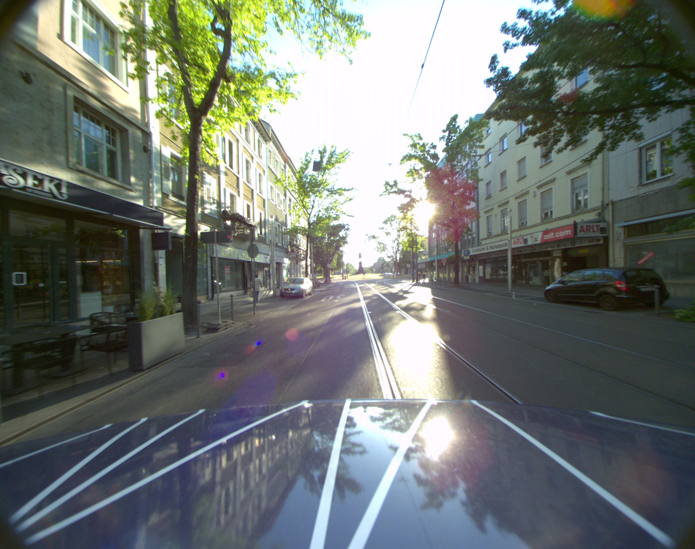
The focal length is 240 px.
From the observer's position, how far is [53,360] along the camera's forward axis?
343 centimetres

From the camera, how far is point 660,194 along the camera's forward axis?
11.3 meters

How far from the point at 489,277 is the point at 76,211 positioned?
3061cm

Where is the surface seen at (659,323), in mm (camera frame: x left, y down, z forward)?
(-9450, 1413, 7424)

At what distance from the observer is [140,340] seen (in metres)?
4.13

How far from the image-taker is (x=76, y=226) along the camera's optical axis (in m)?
8.47

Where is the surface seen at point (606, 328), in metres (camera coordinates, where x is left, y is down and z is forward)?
(-7.48, 1.49, 7.07)

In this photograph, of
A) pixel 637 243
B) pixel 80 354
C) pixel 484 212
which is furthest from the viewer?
pixel 484 212

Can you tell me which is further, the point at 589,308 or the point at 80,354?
the point at 589,308

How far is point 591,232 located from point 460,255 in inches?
582

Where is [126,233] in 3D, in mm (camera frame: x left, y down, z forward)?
(8855, -1731, 9733)

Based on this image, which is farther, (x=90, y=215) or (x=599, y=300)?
(x=599, y=300)

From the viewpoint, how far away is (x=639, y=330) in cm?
680

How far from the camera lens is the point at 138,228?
9386mm

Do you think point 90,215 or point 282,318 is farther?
point 282,318

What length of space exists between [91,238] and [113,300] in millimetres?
3228

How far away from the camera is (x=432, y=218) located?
23085 millimetres

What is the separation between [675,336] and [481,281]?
2238 centimetres

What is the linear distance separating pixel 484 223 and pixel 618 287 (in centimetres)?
1976

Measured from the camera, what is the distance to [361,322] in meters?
8.47

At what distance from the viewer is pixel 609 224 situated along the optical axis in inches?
538

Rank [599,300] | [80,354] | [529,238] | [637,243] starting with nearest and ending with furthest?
[80,354] → [599,300] → [637,243] → [529,238]

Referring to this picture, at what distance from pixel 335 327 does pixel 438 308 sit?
19.7 feet
